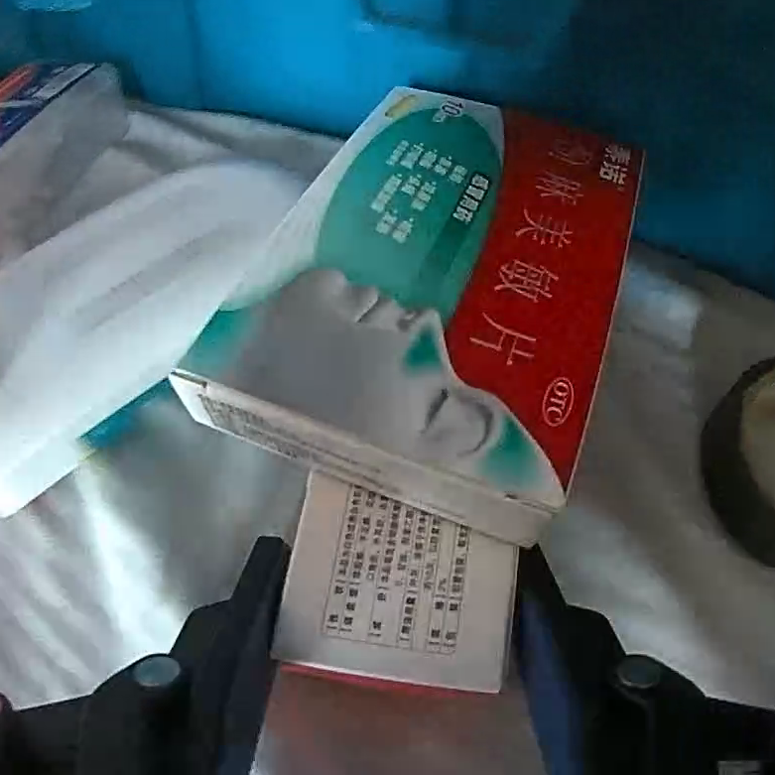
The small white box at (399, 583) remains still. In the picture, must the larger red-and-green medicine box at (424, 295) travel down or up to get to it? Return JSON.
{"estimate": "down"}
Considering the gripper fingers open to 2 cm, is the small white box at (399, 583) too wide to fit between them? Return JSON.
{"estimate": true}
